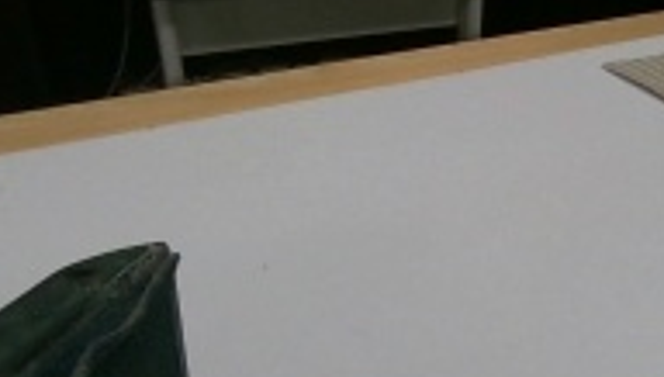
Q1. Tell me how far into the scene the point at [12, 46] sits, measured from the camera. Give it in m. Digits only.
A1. 1.565

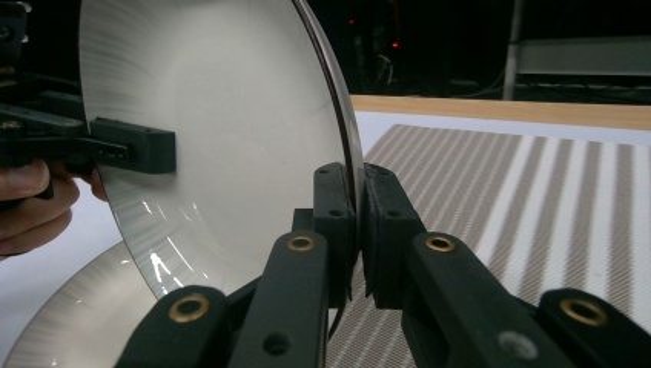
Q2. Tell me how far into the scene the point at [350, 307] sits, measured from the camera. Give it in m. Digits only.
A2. 0.238

